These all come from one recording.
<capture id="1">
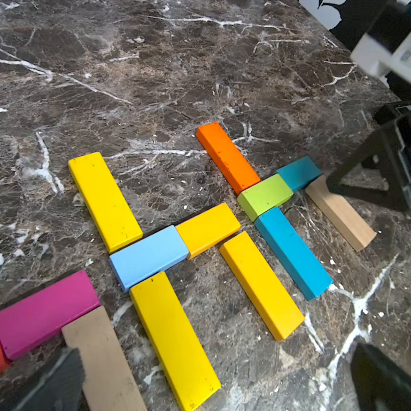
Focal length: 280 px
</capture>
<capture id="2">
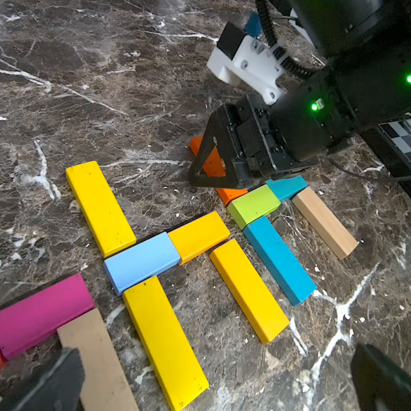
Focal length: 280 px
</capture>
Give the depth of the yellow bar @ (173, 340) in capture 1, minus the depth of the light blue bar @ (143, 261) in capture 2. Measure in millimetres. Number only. -37
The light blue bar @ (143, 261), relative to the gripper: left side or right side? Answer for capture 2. left
